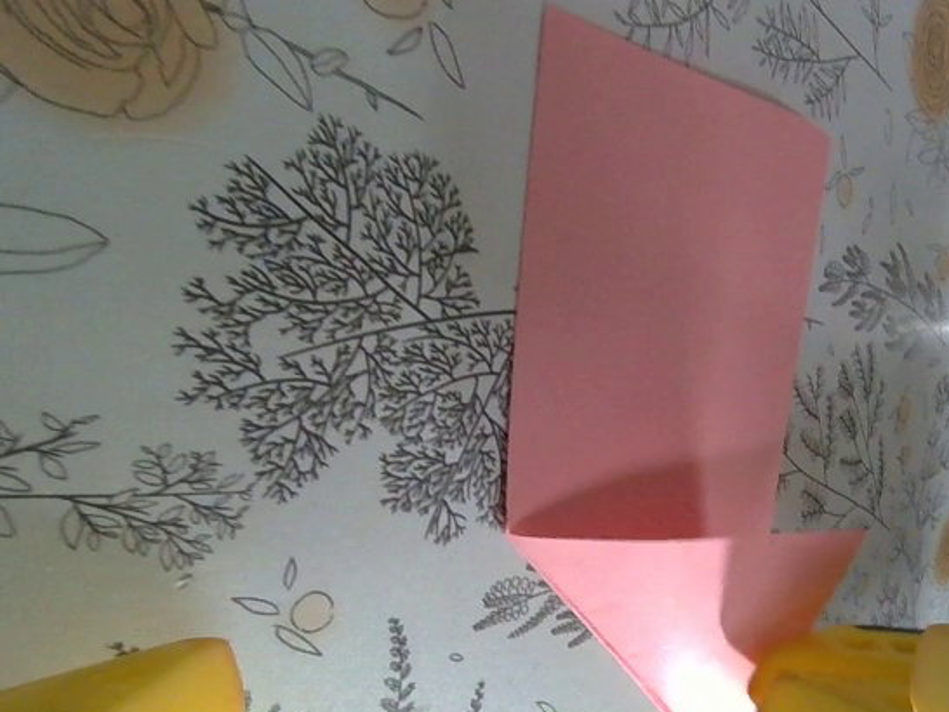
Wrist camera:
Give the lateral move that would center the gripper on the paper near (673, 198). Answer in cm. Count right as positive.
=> 2.3
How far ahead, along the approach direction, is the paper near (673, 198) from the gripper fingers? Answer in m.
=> 0.093
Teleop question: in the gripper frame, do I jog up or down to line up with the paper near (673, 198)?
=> up
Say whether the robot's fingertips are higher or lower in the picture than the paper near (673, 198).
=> lower
